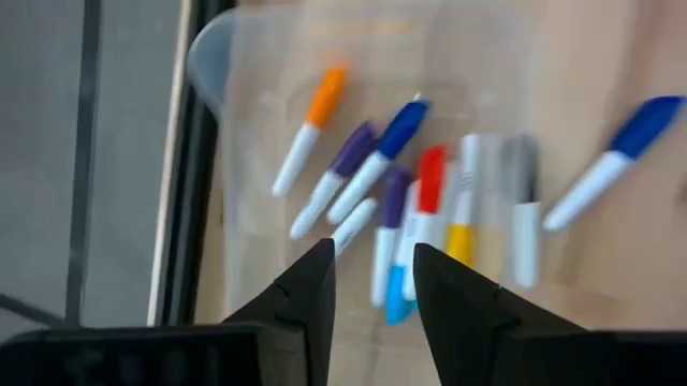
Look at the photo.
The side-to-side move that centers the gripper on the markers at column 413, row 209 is 3 cm to the right.
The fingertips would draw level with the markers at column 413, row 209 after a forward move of 9 cm.
